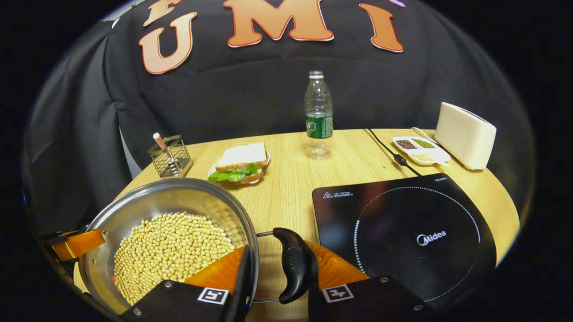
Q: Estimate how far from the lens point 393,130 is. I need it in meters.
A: about 0.517 meters
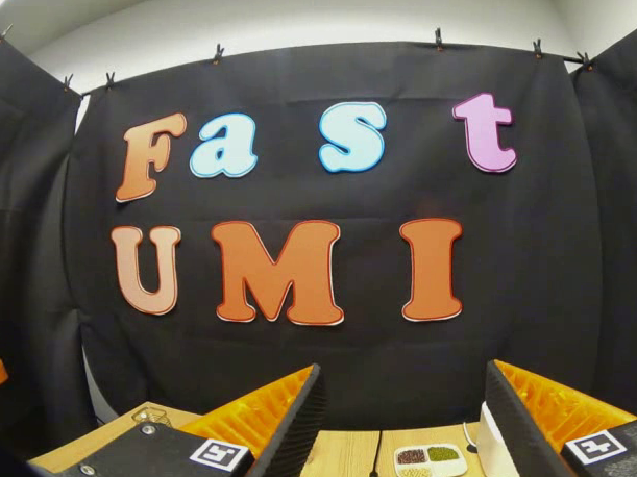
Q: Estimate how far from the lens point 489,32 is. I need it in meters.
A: about 1.485 meters
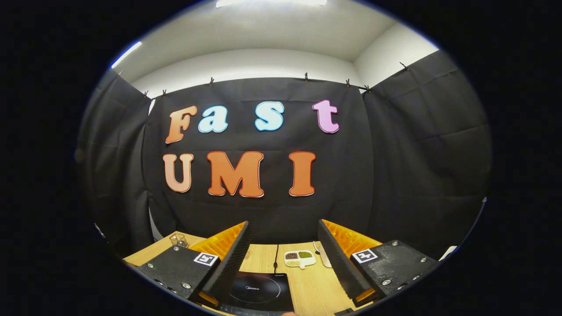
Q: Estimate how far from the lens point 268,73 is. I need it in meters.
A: about 1.268 meters
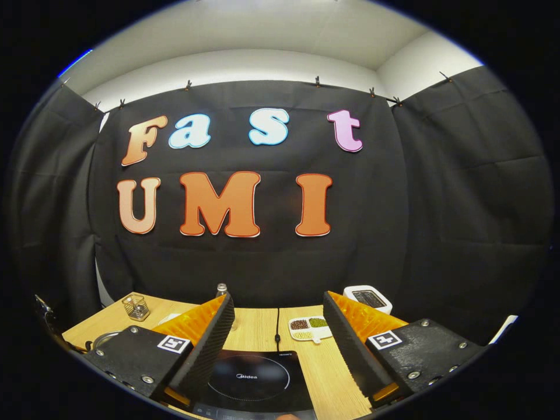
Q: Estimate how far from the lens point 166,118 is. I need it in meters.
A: about 0.726 meters
